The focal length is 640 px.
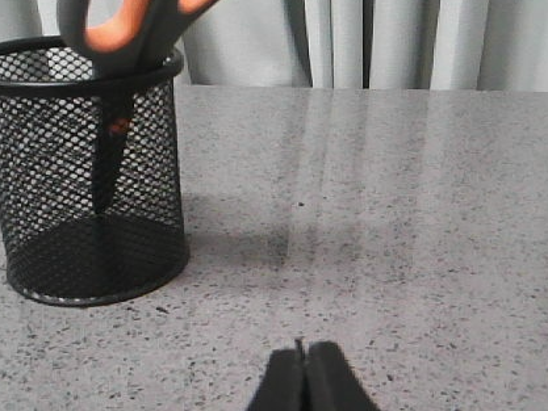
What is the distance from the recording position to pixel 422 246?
1.059ft

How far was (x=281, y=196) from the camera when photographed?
0.38m

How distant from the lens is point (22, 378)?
0.776 feet

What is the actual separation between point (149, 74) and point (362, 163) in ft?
0.68

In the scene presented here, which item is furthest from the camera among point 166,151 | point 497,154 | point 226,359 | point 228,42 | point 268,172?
point 228,42

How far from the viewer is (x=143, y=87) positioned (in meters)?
0.25

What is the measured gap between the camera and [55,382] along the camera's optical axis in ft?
0.77

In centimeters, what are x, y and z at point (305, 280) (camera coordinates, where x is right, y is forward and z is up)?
(1.5, 29.4, -3.4)

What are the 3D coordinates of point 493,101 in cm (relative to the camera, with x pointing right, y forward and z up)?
(19.1, 55.4, 9.0)

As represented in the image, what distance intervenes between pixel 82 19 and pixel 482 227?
22.9 cm

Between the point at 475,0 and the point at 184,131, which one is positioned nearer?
the point at 184,131

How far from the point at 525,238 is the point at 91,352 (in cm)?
21.9

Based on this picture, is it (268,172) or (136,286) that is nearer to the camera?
(136,286)

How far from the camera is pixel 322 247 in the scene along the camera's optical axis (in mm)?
322

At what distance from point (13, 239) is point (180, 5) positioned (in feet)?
0.39

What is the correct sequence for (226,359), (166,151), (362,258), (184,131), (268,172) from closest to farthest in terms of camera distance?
(226,359) → (166,151) → (362,258) → (268,172) → (184,131)

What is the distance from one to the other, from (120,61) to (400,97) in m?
0.37

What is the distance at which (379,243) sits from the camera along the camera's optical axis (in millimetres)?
326

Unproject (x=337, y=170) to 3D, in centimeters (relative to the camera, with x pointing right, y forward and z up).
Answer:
(4.1, 41.7, 2.3)

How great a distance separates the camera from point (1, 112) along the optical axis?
0.24m

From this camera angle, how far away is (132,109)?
0.25 meters

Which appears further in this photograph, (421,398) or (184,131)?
(184,131)
